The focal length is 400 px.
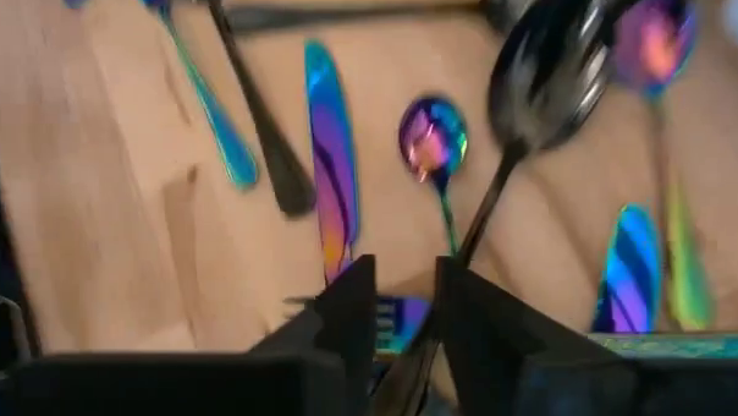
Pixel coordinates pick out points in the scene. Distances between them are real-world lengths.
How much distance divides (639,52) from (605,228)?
0.071 metres

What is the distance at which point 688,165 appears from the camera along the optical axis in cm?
15.4

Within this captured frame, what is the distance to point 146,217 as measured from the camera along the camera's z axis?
220mm

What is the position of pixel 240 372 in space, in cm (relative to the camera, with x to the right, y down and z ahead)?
(-1.1, 1.4, 3.5)

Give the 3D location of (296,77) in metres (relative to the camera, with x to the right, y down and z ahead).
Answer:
(-0.037, -0.067, 0.203)

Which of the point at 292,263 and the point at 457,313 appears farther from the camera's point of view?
the point at 292,263

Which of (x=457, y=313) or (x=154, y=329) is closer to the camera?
(x=457, y=313)

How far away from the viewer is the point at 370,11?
0.643ft

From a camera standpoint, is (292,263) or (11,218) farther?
(11,218)

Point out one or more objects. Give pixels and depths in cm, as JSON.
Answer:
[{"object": "dark spoon", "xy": [538, 60], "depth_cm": 14.2}, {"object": "rainbow knife", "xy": [330, 158], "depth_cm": 19.3}, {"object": "small rainbow spoon", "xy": [433, 132], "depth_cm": 17.8}]

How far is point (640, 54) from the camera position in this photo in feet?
0.513

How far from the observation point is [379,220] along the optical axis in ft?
0.606

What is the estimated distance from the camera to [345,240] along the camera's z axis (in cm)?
18.8

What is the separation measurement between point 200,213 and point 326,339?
6.71 inches

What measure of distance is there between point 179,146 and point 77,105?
3.21 inches

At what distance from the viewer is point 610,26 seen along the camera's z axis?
14.0cm

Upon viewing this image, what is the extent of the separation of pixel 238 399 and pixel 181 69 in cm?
23.0

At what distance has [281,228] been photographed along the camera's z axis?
19.7cm
